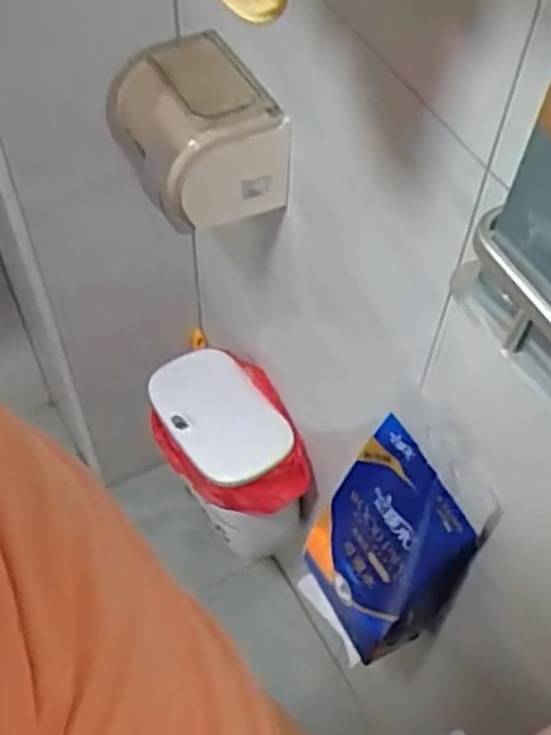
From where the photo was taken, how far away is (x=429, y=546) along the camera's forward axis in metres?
0.829

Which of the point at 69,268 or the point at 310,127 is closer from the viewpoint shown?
the point at 310,127

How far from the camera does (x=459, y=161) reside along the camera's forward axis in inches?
23.39

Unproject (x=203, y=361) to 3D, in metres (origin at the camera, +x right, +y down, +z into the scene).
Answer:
(-0.111, -0.009, 1.280)

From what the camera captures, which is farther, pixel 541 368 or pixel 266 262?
pixel 266 262

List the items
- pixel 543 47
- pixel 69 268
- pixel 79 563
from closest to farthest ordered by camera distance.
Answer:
pixel 79 563
pixel 543 47
pixel 69 268

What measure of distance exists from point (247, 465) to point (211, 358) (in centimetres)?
20.1

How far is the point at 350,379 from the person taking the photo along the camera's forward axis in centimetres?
98.7

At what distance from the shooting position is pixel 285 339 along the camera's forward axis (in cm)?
110.4

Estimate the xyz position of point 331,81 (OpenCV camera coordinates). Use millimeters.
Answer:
(49, -248, 720)

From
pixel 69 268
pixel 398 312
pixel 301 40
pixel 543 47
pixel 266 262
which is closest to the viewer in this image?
pixel 543 47

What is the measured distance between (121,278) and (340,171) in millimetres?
496

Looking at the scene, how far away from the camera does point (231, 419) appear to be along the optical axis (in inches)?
47.19

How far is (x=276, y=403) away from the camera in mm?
1215

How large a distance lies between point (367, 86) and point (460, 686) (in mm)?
645

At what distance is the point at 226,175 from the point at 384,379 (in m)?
0.278

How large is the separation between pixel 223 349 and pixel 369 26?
0.697 metres

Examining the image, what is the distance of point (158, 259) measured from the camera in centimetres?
114.4

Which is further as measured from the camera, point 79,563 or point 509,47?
point 509,47

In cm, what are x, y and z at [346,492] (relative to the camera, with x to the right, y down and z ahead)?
(8.0, 14.2, 92.1)

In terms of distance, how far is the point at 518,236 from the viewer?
0.350 m

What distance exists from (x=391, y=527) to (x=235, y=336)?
46.1cm

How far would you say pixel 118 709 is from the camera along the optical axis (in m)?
0.207
